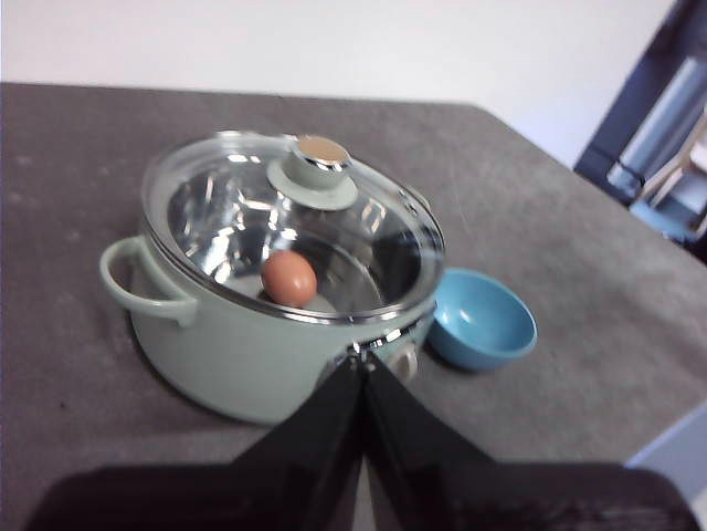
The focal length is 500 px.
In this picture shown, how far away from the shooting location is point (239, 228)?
45.8 cm

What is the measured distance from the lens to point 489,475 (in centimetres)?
5.6

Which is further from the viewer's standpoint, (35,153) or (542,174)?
(542,174)

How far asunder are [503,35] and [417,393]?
0.926 meters

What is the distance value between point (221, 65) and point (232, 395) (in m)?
0.644

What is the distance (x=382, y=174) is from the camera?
1.597 feet

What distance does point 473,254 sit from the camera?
68.0 cm

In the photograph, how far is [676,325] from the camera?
2.284 ft

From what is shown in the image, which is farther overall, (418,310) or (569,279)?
(569,279)

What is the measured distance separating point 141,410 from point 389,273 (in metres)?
0.232

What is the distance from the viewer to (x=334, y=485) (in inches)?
3.48

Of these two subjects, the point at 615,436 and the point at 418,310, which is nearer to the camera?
the point at 418,310

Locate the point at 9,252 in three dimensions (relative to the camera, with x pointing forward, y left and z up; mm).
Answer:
(452, 316, 12)

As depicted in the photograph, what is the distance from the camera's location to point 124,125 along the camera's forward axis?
2.192 ft

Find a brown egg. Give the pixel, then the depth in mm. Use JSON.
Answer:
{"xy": [288, 278], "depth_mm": 413}

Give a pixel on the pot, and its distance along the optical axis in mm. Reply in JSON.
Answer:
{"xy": [255, 333], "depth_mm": 314}

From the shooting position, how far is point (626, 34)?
1.330 m

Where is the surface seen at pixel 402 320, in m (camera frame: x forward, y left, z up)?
(0.356, -0.029, -0.038)

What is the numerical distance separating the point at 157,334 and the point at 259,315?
0.096 m
